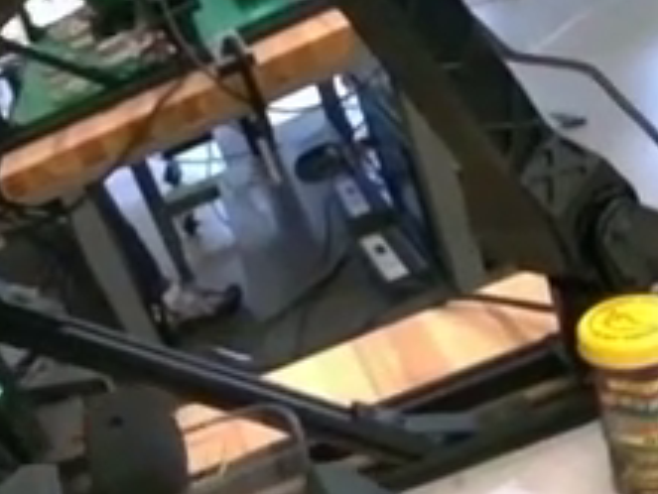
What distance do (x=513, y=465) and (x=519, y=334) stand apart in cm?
12.0

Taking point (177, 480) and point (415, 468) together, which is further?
point (415, 468)

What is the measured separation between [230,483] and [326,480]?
1.764ft

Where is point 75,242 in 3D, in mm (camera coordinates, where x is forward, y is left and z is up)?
(1636, 434, 11)

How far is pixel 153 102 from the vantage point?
5.272 ft

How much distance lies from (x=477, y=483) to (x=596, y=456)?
0.068m

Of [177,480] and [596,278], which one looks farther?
[596,278]

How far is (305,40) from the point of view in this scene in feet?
5.163

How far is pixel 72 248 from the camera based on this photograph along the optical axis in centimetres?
164.9

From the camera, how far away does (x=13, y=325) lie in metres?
0.517

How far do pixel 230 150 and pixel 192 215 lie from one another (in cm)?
25.5

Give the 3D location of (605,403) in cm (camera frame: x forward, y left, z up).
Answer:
(53.4, -13.8, -8.2)

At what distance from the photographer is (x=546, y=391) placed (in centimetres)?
64.7

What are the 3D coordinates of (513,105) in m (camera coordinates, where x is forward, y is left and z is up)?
(0.534, -0.089, 0.070)

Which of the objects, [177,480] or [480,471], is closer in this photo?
[177,480]

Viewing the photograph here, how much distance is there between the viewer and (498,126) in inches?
20.91

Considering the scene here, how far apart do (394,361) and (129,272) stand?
3.417 feet

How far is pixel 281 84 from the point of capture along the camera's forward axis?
1587mm

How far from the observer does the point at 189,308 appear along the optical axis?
245.3 centimetres

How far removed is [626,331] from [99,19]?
1577 mm

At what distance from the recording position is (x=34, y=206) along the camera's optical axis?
160.3 cm
